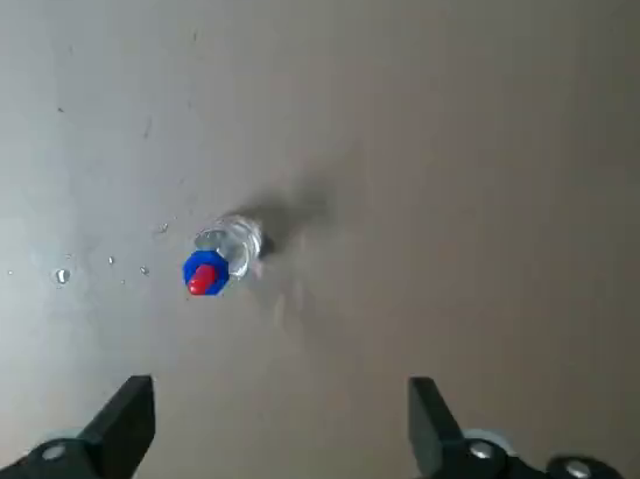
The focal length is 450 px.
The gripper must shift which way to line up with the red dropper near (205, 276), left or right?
Left
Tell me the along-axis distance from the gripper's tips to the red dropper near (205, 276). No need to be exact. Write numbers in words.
One hundred eighty-two millimetres
